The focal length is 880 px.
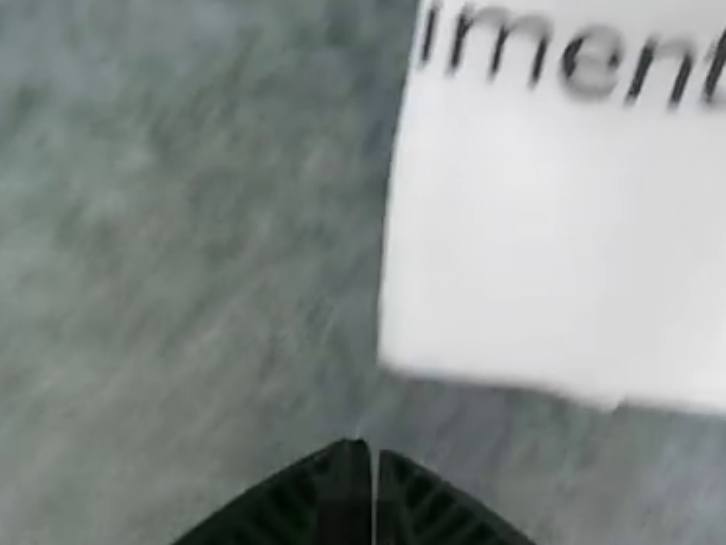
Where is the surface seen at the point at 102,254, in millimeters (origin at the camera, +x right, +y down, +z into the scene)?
(-63, -4, 221)

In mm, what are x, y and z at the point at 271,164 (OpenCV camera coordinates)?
(-21, -25, 210)

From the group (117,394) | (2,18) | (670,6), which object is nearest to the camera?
(670,6)

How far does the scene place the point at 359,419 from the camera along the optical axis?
232 mm

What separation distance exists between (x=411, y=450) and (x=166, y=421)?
0.215 feet

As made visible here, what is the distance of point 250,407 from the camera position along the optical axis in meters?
0.233

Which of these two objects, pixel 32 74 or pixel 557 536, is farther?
pixel 557 536

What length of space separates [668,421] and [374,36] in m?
0.123

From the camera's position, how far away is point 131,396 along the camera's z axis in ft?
0.767

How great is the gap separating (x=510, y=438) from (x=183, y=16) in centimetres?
13.1

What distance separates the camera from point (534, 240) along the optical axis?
0.187m

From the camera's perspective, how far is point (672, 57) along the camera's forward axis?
173 mm

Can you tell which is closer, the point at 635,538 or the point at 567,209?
the point at 567,209

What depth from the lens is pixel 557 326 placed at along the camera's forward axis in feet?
0.626

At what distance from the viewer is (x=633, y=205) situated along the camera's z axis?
0.600 feet

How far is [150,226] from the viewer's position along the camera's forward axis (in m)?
0.218

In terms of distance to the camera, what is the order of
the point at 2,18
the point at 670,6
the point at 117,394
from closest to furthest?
the point at 670,6 < the point at 2,18 < the point at 117,394

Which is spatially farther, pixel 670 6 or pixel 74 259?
pixel 74 259

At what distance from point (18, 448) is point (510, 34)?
0.551ft

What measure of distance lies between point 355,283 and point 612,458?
8.4 cm

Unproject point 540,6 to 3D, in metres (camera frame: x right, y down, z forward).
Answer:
(0.035, -0.052, 0.173)

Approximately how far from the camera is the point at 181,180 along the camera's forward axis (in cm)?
21.3

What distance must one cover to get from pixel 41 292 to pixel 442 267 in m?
0.103
